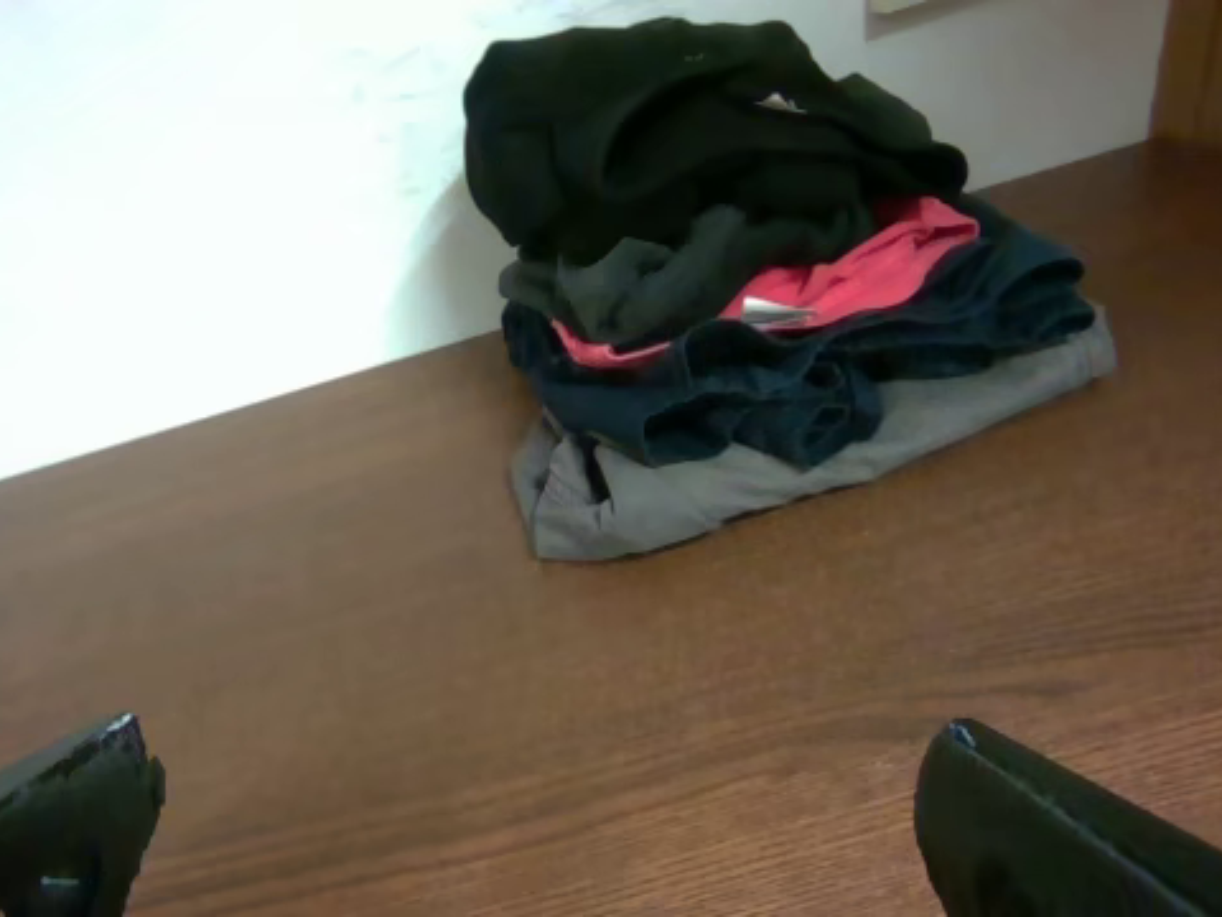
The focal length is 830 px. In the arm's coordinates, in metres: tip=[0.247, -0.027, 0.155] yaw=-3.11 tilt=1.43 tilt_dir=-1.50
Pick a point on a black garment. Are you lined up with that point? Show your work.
Black garment: pixel (670, 128)
Going straight down, the gripper lands: below the image
Offset right in the image ~ 0.058 m
Offset up in the image ~ 0.338 m
Image right, in the arm's axes = (cos(yaw), sin(yaw)) = (cos(-3.11), sin(-3.11)) = (-1.000, -0.032)
Image up, in the arm's axes = (-sin(yaw), cos(yaw)) = (0.032, -1.000)
Move = offset right * image right + offset up * image up = 0.058 * (-1.000, -0.032) + 0.338 * (0.032, -1.000) = (-0.047, -0.340) m
New position = tip + move = (0.247, -0.027) + (-0.047, -0.340) = (0.200, -0.367) m
Distance to move = sqrt((-0.047)**2 + (-0.340)**2) = 0.343 m
Lined up (within 0.02 m)? 0.343 >= 0.02, so no
